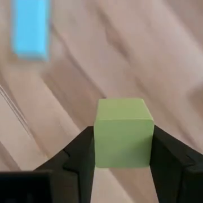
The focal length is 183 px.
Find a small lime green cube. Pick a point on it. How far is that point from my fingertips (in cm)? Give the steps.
Where the fingertips would meet: at (120, 133), depth ≈ 10.9 cm
Small lime green cube: at (123, 132), depth ≈ 9.1 cm
Forward = object depth − fingertip depth = 9.1 − 10.9 = -1.8 cm
Right of the fingertips ≈ 0.0 cm
Down from the fingertips ≈ -0.3 cm
Distance = √(forward² + right² + down²) = √((-1.8)² + 0.0² + (-0.3)²) = 1.8 cm
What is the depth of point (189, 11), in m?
0.150
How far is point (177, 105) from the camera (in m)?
0.162
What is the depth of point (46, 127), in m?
0.192
